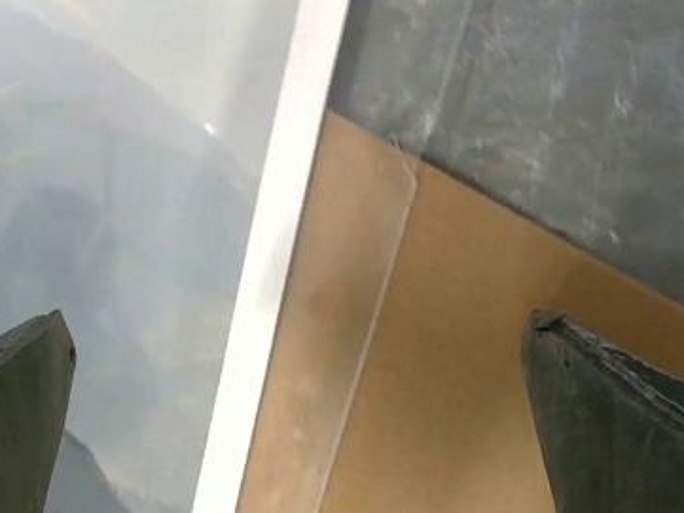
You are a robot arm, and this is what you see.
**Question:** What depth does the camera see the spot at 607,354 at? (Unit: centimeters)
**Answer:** 12.0

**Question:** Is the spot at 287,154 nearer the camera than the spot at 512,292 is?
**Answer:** No.

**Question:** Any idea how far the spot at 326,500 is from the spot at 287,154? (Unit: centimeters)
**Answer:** 7.8

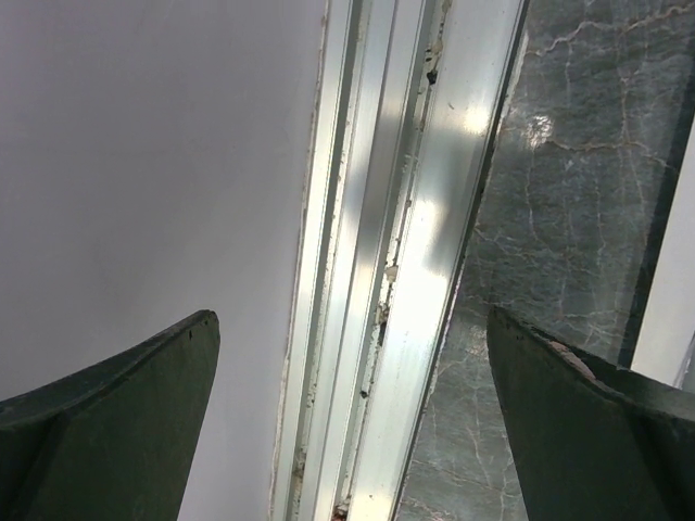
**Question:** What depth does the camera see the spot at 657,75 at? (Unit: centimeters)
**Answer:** 11.3

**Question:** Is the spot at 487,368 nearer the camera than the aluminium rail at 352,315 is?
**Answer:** Yes.

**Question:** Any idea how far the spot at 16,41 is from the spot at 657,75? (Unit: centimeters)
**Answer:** 14.3

